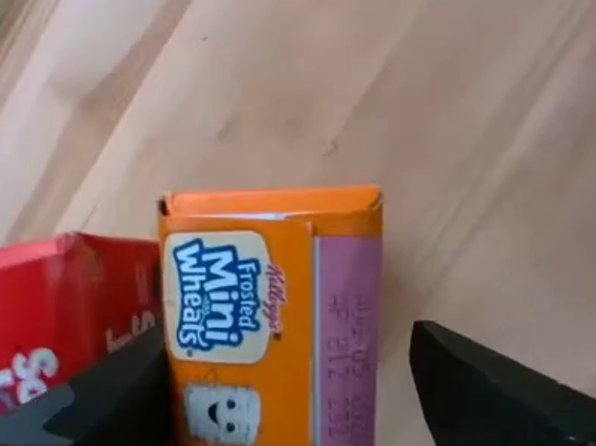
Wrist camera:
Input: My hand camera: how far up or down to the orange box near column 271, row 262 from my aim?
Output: 2.9 cm up in the tool frame.
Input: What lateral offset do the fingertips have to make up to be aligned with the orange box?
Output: It comes to 0.8 cm left.
